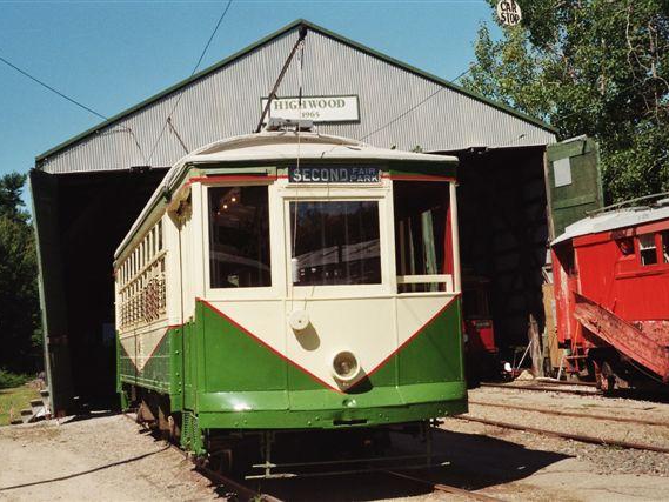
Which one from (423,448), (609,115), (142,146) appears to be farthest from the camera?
(609,115)

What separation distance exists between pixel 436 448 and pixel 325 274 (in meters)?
4.02

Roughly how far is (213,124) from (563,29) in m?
19.2

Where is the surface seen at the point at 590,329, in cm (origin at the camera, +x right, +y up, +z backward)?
(470, -145, -1563)

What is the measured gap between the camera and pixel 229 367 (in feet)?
23.2

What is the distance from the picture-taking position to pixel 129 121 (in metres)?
19.7

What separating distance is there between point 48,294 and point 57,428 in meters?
3.45

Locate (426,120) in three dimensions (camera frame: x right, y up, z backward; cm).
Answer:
(223, 317, -2069)

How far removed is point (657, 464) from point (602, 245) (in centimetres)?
773

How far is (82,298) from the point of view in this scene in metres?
27.7

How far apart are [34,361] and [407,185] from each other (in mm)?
51208

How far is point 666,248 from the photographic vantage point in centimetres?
1409

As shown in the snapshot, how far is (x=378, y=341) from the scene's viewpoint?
24.0 ft

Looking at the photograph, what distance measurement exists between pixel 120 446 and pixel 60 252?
8.54m

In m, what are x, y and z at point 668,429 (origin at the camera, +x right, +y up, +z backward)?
(4.28, -2.29, -10.92)

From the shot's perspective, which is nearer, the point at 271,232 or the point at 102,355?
the point at 271,232

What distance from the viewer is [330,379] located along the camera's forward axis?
7.16 metres

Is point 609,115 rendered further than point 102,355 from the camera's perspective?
Yes

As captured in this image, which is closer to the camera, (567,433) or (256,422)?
(256,422)

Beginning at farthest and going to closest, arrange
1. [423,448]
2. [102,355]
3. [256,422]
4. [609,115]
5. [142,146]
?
[609,115], [102,355], [142,146], [423,448], [256,422]

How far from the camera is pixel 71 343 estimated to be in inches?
1058

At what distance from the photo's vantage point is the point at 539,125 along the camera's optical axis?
21010 millimetres

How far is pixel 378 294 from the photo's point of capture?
7.40 meters
